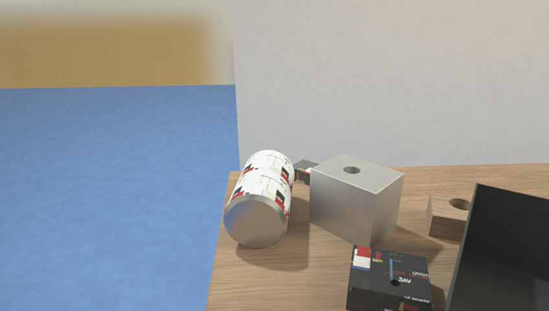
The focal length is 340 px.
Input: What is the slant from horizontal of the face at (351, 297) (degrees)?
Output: 90
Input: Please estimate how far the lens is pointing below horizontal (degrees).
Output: 24
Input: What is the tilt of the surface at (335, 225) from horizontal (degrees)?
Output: 90
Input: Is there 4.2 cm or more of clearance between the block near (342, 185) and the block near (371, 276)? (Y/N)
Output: N
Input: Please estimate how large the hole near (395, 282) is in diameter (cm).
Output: 0.8
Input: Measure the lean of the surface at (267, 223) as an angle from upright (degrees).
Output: 0
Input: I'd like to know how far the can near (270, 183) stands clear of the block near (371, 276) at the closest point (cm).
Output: 6.7
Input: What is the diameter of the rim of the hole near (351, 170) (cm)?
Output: 1.9
